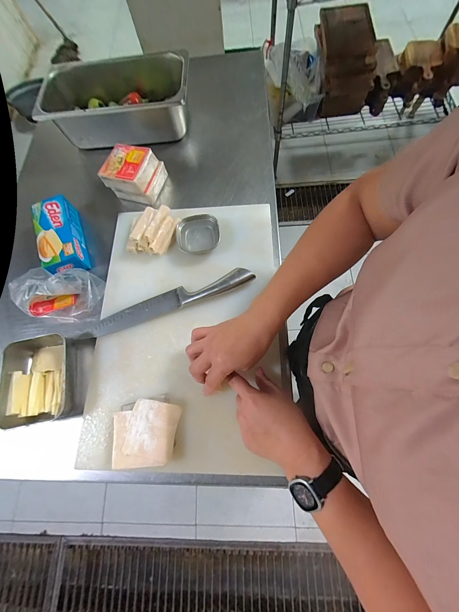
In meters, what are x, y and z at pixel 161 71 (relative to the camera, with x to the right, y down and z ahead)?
(-0.160, -0.554, 0.605)

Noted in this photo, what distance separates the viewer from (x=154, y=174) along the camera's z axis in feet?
1.74

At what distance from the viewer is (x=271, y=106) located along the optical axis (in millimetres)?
1311

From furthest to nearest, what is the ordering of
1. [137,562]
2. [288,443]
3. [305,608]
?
[137,562] → [305,608] → [288,443]

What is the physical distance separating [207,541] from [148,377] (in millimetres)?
1086

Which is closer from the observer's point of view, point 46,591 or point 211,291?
point 211,291

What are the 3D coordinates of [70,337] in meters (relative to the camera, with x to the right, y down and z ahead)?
(-0.287, 0.057, 0.464)

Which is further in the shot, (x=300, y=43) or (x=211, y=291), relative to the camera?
(x=300, y=43)

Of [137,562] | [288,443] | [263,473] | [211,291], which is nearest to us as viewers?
[288,443]

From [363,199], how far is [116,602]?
67.18 inches

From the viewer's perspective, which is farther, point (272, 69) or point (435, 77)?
point (272, 69)

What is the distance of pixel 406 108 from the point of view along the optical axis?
1487 mm

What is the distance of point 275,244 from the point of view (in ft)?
1.60

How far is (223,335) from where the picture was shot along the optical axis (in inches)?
13.40

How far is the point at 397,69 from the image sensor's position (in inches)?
51.28

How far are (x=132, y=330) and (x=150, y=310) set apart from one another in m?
0.05

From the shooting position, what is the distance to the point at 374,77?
4.002 feet

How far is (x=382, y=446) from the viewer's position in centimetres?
17.5

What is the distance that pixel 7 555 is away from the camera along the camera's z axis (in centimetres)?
118.0

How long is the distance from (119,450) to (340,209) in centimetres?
43.6

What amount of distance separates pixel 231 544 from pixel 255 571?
0.947 ft

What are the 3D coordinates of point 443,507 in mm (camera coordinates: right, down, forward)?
(119, 113, 143)

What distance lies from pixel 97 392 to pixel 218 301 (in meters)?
0.24
